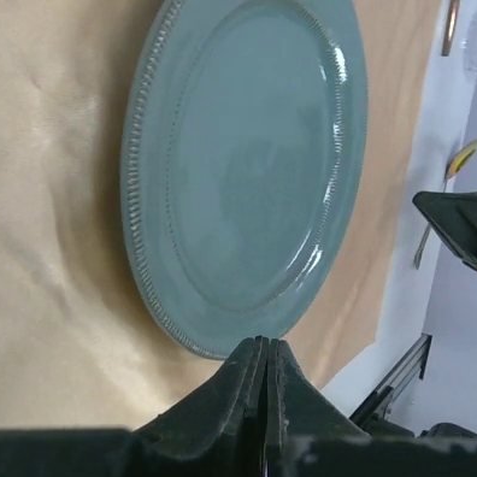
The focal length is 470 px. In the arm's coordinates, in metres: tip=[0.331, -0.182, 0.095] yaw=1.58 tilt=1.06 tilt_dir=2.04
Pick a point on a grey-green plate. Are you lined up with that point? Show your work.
Grey-green plate: at (243, 145)
Where the gripper would land, going straight down: (90, 278)
Offset right in the image ≈ 0.098 m
Offset up in the image ≈ 0.037 m
Image right, in the arm's axes = (cos(yaw), sin(yaw)) = (cos(1.58), sin(1.58)) = (-0.009, 1.000)
Image up, in the arm's axes = (-sin(yaw), cos(yaw)) = (-1.000, -0.009)
Move = offset right × image right + offset up × image up = 0.098 × (-0.009, 1.000) + 0.037 × (-1.000, -0.009) = (-0.038, 0.098) m
New position = tip + move = (0.331, -0.182) + (-0.038, 0.098) = (0.293, -0.084) m
Length of the move = √((-0.038)² + 0.098²) = 0.105 m
Lined up (within 0.02 m)? 0.105 ≥ 0.02, so no
